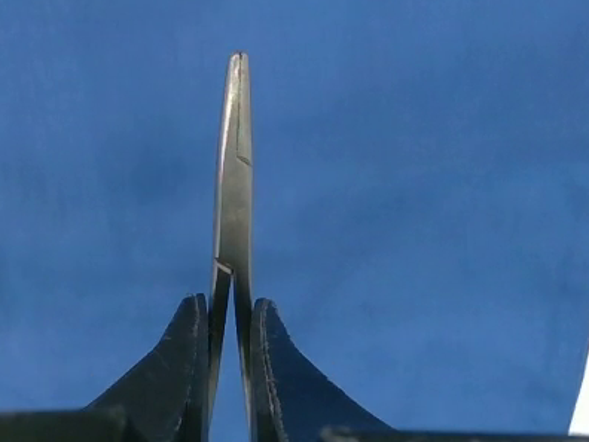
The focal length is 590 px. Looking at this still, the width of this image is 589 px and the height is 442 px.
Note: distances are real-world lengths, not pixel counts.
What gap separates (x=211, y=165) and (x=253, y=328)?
0.321 feet

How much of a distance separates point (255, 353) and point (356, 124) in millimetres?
118

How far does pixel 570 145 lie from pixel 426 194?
0.05m

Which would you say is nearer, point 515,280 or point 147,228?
point 147,228

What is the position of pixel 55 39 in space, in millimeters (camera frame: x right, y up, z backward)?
(-76, 58, -181)

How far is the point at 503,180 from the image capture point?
8.60 inches

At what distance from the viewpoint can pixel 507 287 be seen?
24.2cm

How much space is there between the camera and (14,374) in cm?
23.9

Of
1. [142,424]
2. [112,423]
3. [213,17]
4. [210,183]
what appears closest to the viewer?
[112,423]

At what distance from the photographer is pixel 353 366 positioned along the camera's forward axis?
253 millimetres

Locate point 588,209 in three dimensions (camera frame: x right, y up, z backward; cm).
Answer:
(10.9, 0.4, -22.9)

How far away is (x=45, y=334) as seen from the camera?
0.757 feet

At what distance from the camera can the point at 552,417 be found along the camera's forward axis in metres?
0.27

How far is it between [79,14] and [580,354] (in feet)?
0.79

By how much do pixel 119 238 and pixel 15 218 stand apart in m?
0.04

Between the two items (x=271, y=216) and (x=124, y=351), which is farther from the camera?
(x=124, y=351)

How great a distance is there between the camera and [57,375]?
0.791 ft

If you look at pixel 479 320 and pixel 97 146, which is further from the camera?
pixel 479 320

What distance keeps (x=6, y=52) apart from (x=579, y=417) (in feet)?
0.93

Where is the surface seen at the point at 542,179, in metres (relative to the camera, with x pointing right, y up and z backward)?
(0.089, 0.015, -0.220)

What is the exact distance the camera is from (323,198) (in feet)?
0.71

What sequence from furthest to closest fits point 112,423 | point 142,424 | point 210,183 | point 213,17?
point 210,183 > point 213,17 > point 142,424 > point 112,423

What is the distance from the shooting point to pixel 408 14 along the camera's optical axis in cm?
19.1
